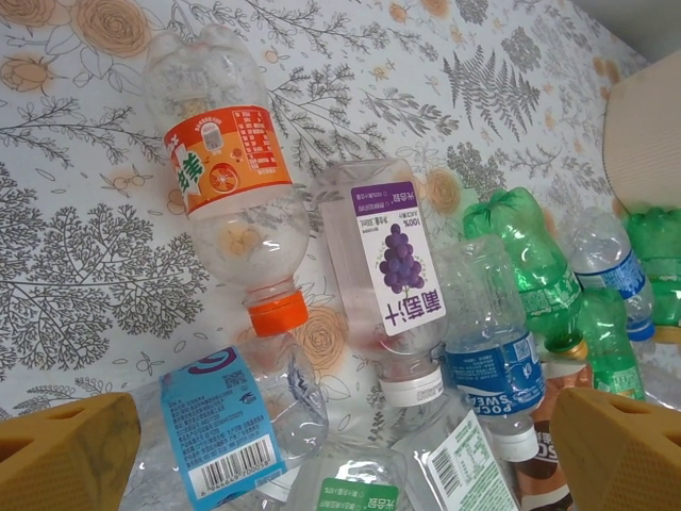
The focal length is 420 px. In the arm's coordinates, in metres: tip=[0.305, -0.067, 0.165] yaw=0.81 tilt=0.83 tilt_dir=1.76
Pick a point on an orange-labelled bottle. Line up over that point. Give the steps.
Orange-labelled bottle: at (223, 160)
Going straight down, the gripper lands at: (222, 381)
Gap right in the image ≈ -0.002 m
Gap up in the image ≈ 0.100 m
Image right, in the arm's axes = (cos(yaw), sin(yaw)) = (cos(0.81), sin(0.81)) = (0.689, 0.724)
Image up, in the arm's axes = (-sin(yaw), cos(yaw)) = (-0.724, 0.689)
Move = gap right × image right + gap up × image up = -0.002 × (0.689, 0.724) + 0.100 × (-0.724, 0.689) = (-0.074, 0.067) m
Target = tip + move = (0.305, -0.067) + (-0.074, 0.067) = (0.231, 0.000) m
Length of the move = √((-0.074)² + 0.067²) = 0.100 m
Lined up before the move (within 0.02 m)? 0.100 ≥ 0.02, so no
